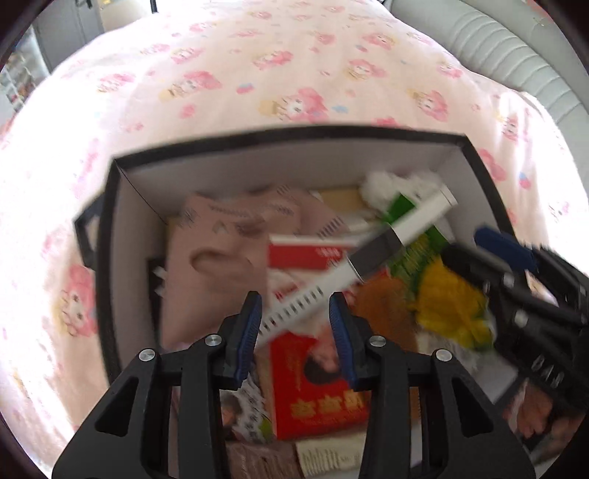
What's the distance between the spot at pixel (240, 48) and the spot at pixel (262, 213)? In centimetres, please. Just the number.
=> 45.0
What distance is the spot at pixel (267, 149) from the camera at? In centimetres, please. Just the number.
=> 14.3
Depth reading at the spot at pixel (240, 48)? In centimetres, please. Just the number.
=> 34.7
Estimate the camera's range to the spot at pixel (263, 153). In centimetres, please. Just the number.
=> 14.6
How far from the camera would you say the spot at pixel (262, 213) is? In centimetres, please. Just the number.
=> 15.0
The spot at pixel (289, 348) to the spot at pixel (250, 340), how far? In centimetres, please. Just the number.
=> 5.3
Checking: how far is the spot at pixel (250, 340) from my camera right now? In centimetres, please. Just the number.
=> 8.7
What's the straight distance from the spot at pixel (267, 149) over to the spot at pixel (263, 153)? In centimetres, please. Just the number.
=> 0.4
